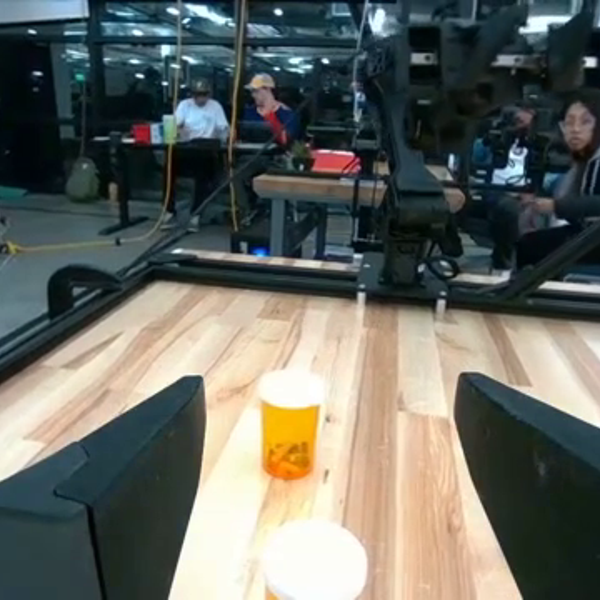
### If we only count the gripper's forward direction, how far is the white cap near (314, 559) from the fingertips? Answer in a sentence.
Looking down the gripper's axis, the fingertips are behind the white cap near (314, 559) by 8.3 centimeters.

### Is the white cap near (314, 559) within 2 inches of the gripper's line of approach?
no

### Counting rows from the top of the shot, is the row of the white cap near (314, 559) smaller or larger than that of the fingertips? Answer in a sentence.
The row number is larger for the white cap near (314, 559).

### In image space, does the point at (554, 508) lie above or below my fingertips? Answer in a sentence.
The point at (554, 508) appears below the fingertips in the image.

